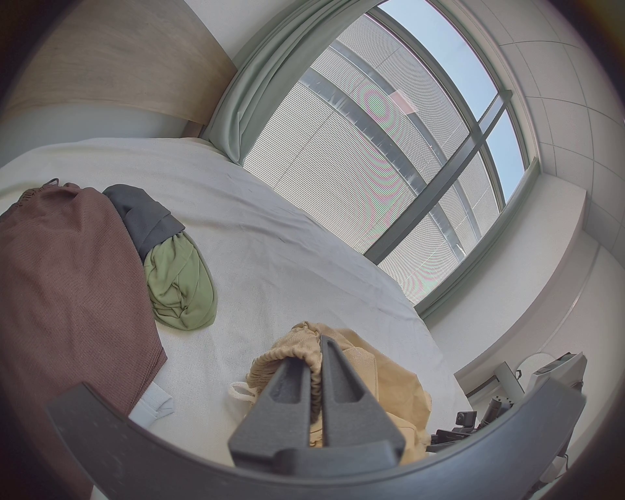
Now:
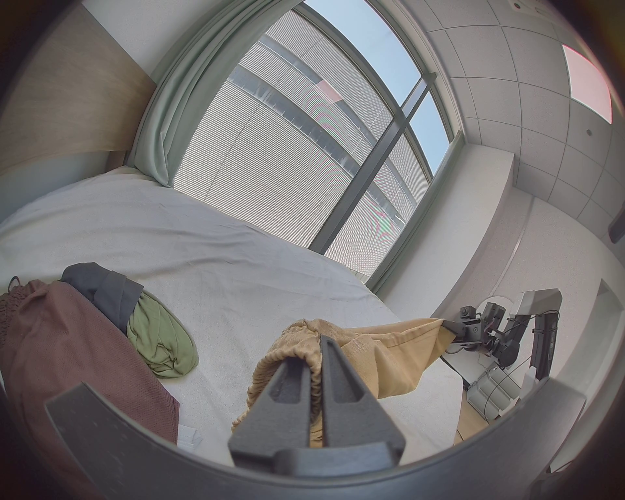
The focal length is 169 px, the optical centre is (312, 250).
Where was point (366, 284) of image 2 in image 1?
[415, 307]
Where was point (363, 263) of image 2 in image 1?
[415, 286]
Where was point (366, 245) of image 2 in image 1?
[423, 266]
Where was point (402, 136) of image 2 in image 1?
[477, 156]
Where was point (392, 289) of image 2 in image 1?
[441, 320]
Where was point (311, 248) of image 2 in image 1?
[365, 256]
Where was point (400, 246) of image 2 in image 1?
[459, 275]
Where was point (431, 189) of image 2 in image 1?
[501, 219]
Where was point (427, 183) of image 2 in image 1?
[498, 211]
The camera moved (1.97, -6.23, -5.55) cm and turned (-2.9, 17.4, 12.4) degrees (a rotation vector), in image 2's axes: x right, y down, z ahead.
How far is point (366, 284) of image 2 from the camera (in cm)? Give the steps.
Same point in image 1: (415, 307)
Lens distortion: too large to triangulate
Depth by eye ≈ 207.3 cm
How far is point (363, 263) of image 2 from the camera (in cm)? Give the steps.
Same point in image 1: (415, 286)
Lens distortion: too large to triangulate
Depth by eye ≈ 200.8 cm
